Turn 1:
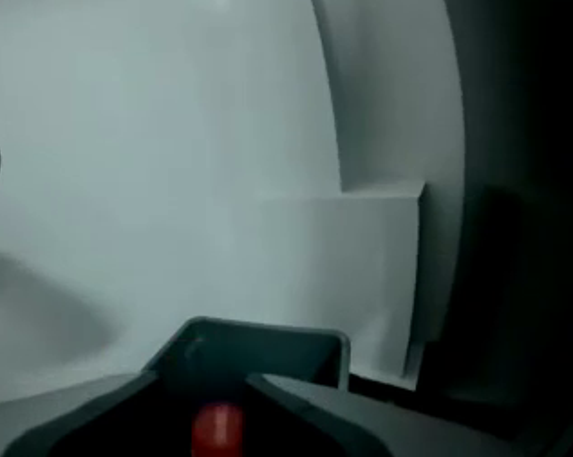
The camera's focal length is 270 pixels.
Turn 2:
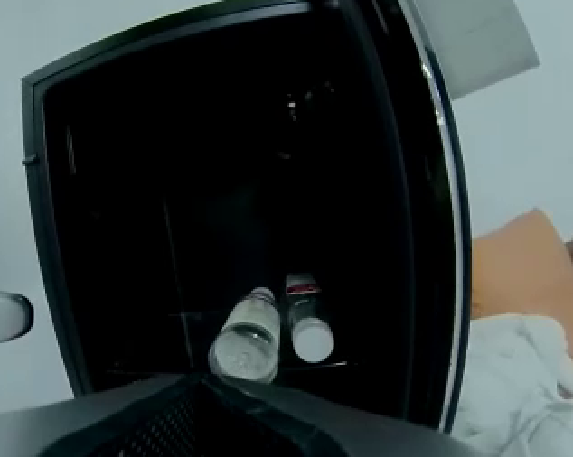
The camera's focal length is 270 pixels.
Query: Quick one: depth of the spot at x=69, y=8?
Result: 46.1 cm
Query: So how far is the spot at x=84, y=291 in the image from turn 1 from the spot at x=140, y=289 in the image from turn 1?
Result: 7.0 cm
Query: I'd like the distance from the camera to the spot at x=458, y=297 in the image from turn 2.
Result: 18.2 cm
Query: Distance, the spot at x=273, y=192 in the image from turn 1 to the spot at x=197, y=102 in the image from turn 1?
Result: 18.0 cm
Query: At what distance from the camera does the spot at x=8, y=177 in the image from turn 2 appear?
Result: 42.4 cm
